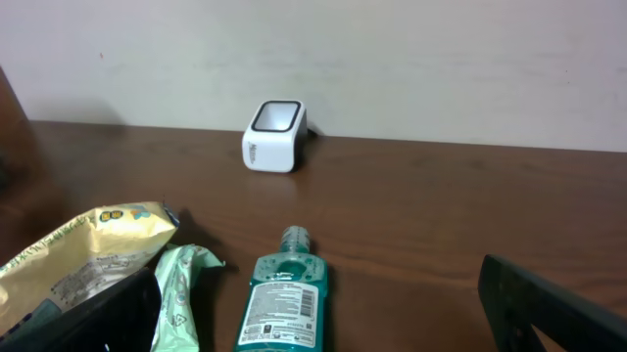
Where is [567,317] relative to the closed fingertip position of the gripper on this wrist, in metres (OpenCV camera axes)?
(0.052, -0.006, -0.031)

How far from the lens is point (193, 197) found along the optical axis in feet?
1.55

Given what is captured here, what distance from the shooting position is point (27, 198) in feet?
1.65

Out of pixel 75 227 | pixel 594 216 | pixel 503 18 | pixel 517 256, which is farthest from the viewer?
pixel 503 18

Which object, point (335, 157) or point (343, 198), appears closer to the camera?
point (343, 198)

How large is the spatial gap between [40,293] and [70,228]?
52 millimetres

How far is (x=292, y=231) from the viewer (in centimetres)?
33.9

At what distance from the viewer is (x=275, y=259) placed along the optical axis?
11.77 inches

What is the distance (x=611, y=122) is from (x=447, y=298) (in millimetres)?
432

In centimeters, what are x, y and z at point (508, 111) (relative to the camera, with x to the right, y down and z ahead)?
(32.5, -10.3, 51.7)

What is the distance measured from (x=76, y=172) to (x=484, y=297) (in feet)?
2.21

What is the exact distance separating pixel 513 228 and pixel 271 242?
0.28 meters

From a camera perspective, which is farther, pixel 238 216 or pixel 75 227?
pixel 238 216

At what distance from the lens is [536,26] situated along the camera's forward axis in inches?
17.83

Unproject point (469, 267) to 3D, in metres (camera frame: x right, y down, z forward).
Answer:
(0.160, 0.093, 0.318)

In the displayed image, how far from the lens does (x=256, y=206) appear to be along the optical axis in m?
0.44

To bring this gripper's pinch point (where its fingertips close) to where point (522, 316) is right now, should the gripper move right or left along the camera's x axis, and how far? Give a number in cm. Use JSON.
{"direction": "right", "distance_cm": 5.3}

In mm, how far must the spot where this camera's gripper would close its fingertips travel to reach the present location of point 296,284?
186

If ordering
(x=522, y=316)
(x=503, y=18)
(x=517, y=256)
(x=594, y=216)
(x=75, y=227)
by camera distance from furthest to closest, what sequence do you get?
1. (x=503, y=18)
2. (x=594, y=216)
3. (x=517, y=256)
4. (x=75, y=227)
5. (x=522, y=316)

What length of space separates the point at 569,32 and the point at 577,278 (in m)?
0.35

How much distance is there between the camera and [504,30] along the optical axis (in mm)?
466

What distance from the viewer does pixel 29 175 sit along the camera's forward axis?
0.57 meters

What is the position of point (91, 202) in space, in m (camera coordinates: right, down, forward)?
(-0.330, 0.043, 0.474)

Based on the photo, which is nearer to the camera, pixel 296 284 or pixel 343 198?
pixel 296 284

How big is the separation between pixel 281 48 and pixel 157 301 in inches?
21.76

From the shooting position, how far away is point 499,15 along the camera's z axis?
459mm

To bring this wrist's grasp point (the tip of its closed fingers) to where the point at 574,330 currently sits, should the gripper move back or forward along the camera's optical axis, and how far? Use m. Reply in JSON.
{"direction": "back", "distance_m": 0.033}
